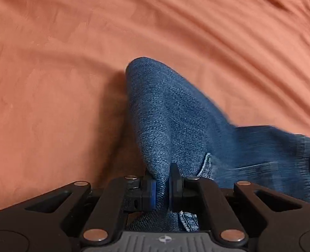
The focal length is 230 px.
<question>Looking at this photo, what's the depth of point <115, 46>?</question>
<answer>Looks like 256 mm.</answer>
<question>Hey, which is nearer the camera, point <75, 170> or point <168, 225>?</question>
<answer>Point <168, 225>, by the look of it.</answer>
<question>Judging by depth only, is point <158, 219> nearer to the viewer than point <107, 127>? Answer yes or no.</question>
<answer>Yes</answer>
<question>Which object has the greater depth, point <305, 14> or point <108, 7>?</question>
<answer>It would be point <305, 14>.</answer>
